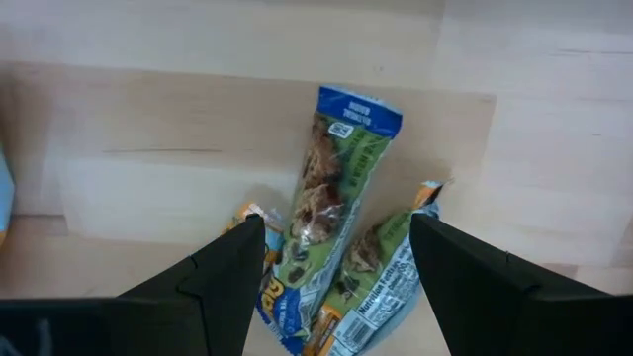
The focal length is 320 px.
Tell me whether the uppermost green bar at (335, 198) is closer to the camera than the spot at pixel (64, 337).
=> no
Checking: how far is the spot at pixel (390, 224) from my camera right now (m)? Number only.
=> 0.145
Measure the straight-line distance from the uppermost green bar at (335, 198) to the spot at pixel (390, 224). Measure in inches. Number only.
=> 1.2
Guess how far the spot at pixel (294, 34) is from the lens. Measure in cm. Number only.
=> 13.9
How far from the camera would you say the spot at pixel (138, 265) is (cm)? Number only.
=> 17.6
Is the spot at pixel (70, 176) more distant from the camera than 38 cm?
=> no
